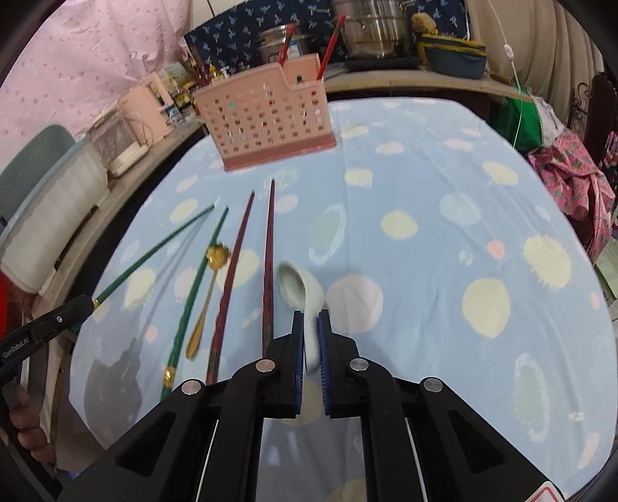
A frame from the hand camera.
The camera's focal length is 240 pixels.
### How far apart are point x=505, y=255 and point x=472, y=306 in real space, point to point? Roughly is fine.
0.07 m

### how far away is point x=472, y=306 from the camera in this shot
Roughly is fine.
0.15 m

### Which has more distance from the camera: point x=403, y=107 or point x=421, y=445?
point x=403, y=107

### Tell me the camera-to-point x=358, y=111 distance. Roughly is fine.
0.42 m

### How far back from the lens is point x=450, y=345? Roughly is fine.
0.14 m

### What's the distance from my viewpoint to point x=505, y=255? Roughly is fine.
0.16 m

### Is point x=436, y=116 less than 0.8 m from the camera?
yep

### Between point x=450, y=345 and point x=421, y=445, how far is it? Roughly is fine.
0.10 m

